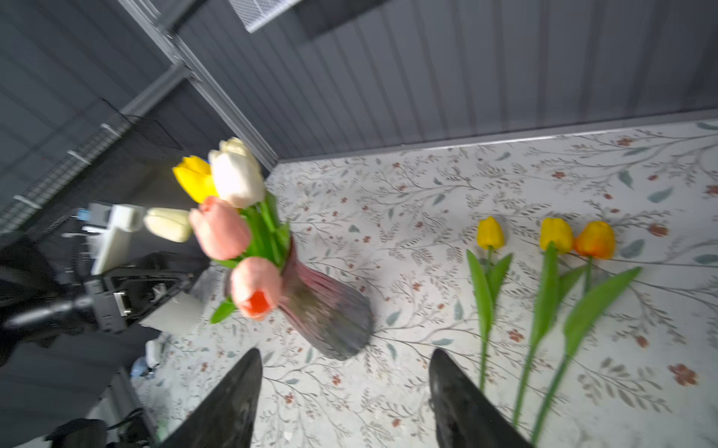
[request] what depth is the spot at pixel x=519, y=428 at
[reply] 260 millimetres.
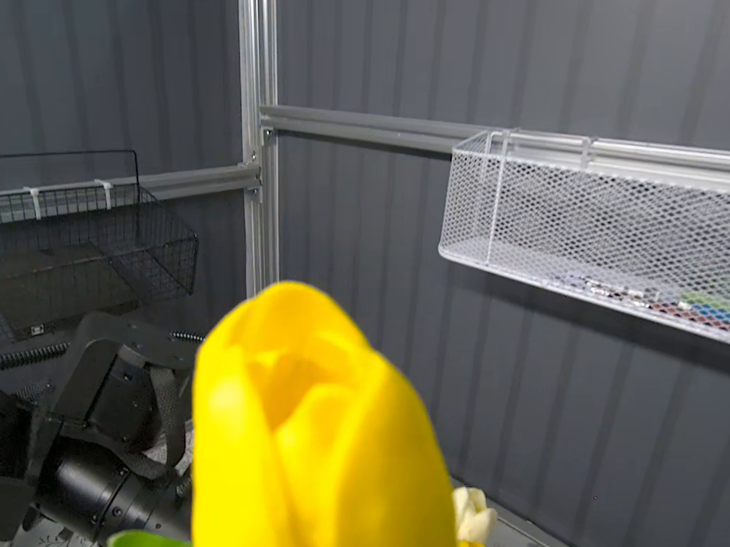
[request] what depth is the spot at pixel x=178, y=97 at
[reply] 743 millimetres.
